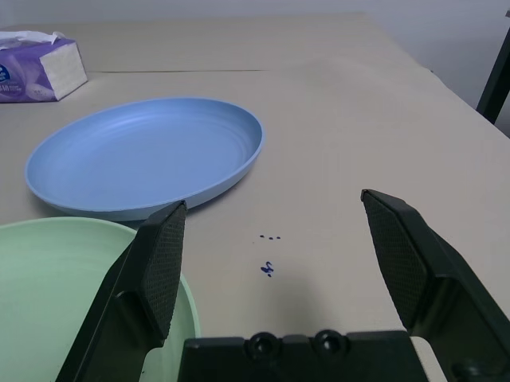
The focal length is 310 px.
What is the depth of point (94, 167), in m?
0.285
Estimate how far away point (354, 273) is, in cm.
18.8
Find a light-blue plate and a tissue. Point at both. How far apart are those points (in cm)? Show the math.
Light-blue plate: at (130, 159), depth: about 29.6 cm
Tissue: at (41, 67), depth: about 40.7 cm
Difference in the image plane: about 20.9 cm
Depth difference = 40.7 - 29.6 = 11.1 cm
Straight-line distance = sqrt(difference in the image plane^2 + depth difference^2) = sqrt(20.9^2 + 11.1^2) = 23.7 cm
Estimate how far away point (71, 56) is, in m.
0.464
